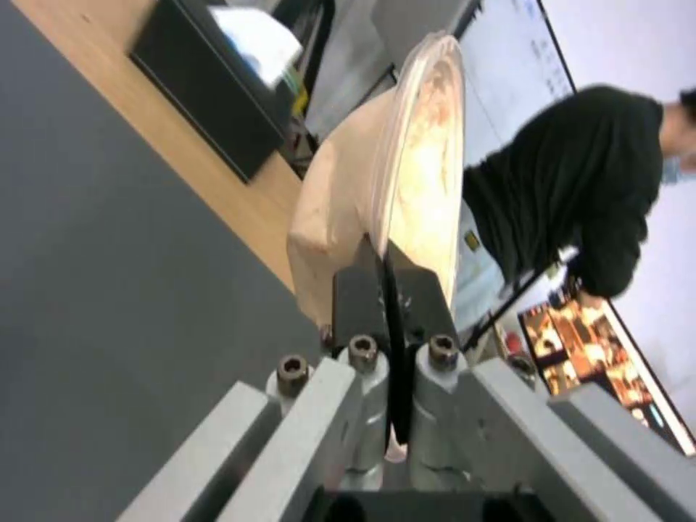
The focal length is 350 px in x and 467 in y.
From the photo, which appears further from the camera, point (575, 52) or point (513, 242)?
point (575, 52)

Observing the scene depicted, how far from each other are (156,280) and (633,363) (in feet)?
5.874

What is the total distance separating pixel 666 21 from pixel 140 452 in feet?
11.278

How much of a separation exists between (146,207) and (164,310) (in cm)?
9.1

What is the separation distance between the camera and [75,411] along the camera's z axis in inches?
9.71

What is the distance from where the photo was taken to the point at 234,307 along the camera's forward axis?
0.408 metres

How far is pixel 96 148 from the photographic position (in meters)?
0.348

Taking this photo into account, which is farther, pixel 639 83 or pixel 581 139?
pixel 639 83

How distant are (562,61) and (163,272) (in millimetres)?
2944

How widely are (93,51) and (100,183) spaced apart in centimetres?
14.9

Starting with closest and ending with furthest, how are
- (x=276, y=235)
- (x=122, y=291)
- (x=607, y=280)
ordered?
(x=122, y=291) < (x=276, y=235) < (x=607, y=280)

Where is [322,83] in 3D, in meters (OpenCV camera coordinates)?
(-0.200, -1.083, 2.844)

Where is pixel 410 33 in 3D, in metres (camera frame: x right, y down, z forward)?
(0.284, -0.777, 1.590)

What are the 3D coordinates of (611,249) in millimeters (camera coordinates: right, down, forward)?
(762, -29, 1010)

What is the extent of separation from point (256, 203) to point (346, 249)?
40.0 centimetres

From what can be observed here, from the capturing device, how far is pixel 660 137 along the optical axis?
1.044m

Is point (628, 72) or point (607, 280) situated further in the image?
point (628, 72)

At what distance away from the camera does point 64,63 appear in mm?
357

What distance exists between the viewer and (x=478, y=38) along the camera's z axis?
2499 mm

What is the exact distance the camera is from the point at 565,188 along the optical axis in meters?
1.074

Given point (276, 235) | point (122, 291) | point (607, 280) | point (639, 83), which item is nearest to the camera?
point (122, 291)

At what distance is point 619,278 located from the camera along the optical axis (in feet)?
3.325

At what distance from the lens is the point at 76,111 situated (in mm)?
347
